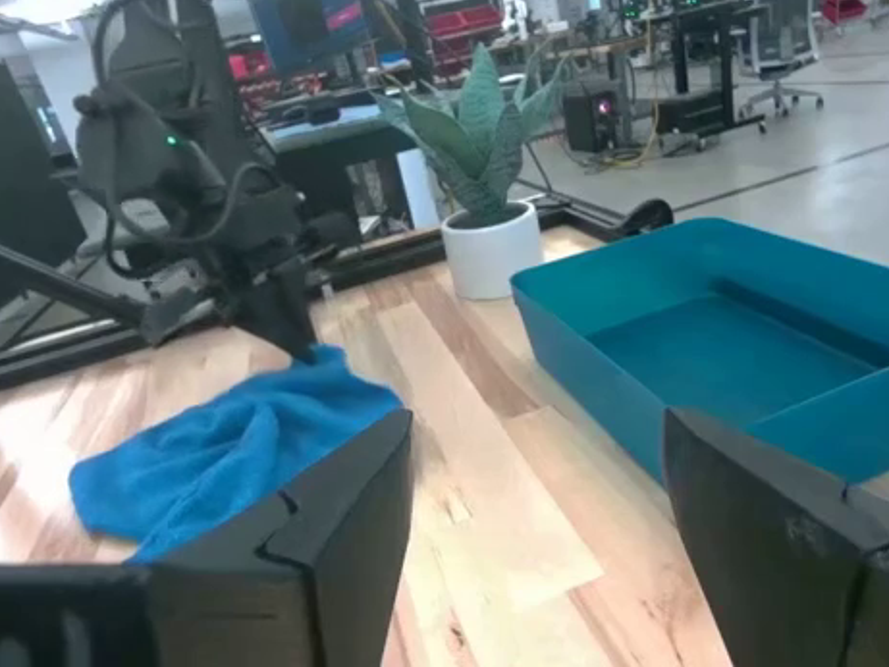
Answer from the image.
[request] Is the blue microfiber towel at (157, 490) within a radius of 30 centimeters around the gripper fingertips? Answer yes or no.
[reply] No
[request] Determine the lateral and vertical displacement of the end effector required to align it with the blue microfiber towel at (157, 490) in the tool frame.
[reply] Left by 21.9 centimeters, down by 19.2 centimeters
